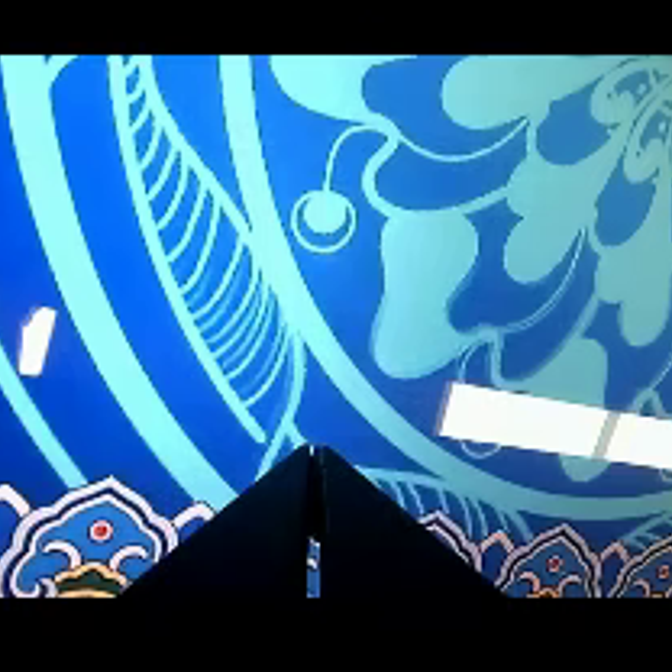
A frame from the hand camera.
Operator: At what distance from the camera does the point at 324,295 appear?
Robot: 44.2 centimetres.
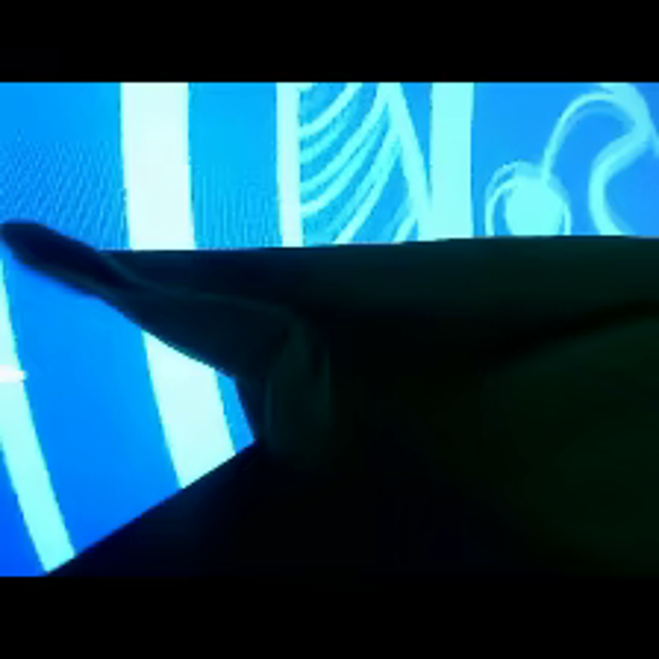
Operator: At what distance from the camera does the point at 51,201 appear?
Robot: 21.6 centimetres.
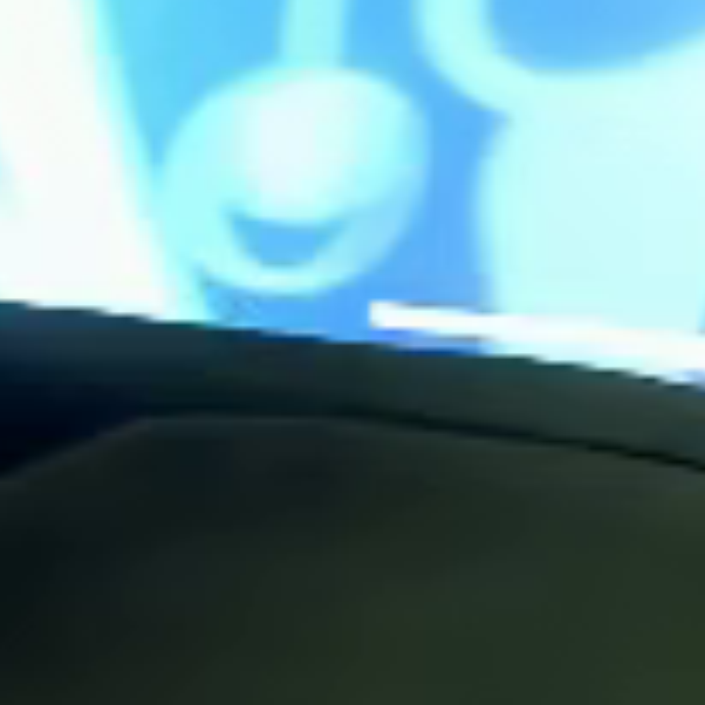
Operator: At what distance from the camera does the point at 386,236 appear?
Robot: 26.6 centimetres.
